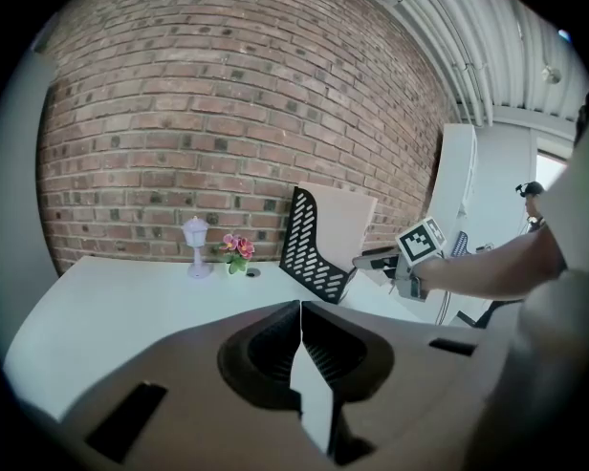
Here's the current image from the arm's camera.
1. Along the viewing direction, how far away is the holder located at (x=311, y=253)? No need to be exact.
45 centimetres
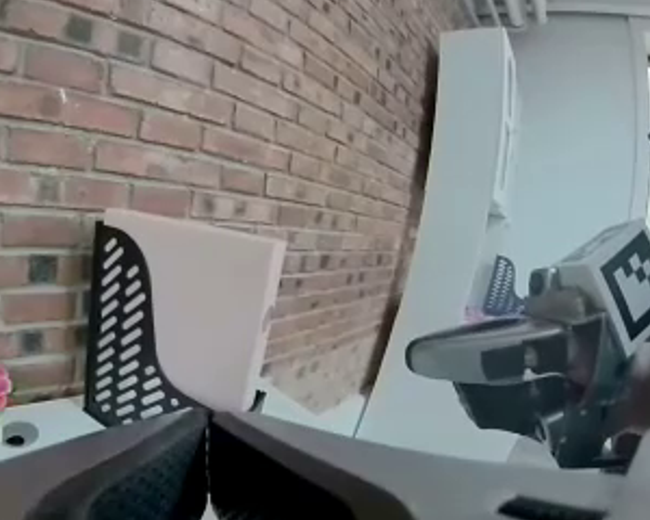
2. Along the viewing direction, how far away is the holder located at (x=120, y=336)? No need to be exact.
36 centimetres
